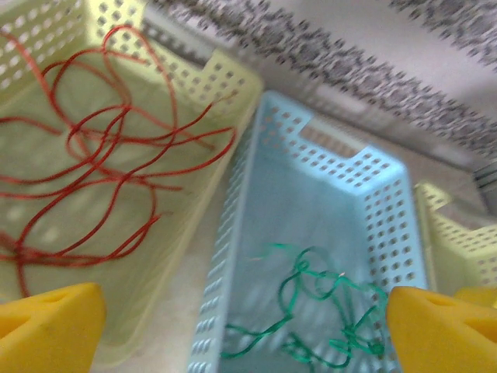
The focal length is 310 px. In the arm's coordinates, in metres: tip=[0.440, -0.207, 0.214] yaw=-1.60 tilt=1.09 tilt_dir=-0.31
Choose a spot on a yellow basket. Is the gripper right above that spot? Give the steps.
Yellow basket: pixel (56, 29)
Where the gripper would land: (130, 346)
Offset right in the image: about -0.131 m
Offset up in the image: about 0.262 m
Image right, in the arm's axes = (cos(yaw), sin(yaw)) = (cos(-1.60), sin(-1.60)) = (-0.029, -1.000)
Image up, in the arm's axes = (-sin(yaw), cos(yaw)) = (1.000, -0.029)
Move = offset right * image right + offset up * image up = -0.131 * (-0.029, -1.000) + 0.262 * (1.000, -0.029) = (0.266, 0.123) m
New position = tip + move = (0.440, -0.207) + (0.266, 0.123) = (0.706, -0.084) m
Distance to move = sqrt(0.266^2 + 0.123^2) = 0.293 m
Lined up (within 0.02 m)? 0.293 >= 0.02, so no
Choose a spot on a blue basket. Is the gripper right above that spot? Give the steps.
Blue basket: pixel (309, 186)
Where the gripper would land: (130, 346)
Offset right in the image: about 0.188 m
Offset up in the image: about 0.198 m
Image right, in the arm's axes = (cos(yaw), sin(yaw)) = (cos(-1.60), sin(-1.60)) = (-0.029, -1.000)
Image up, in the arm's axes = (-sin(yaw), cos(yaw)) = (1.000, -0.029)
Move = offset right * image right + offset up * image up = 0.188 * (-0.029, -1.000) + 0.198 * (1.000, -0.029) = (0.193, -0.194) m
New position = tip + move = (0.440, -0.207) + (0.193, -0.194) = (0.633, -0.401) m
Distance to move = sqrt(0.193^2 + (-0.194)^2) = 0.274 m
Lined up (within 0.02 m)? 0.274 >= 0.02, so no
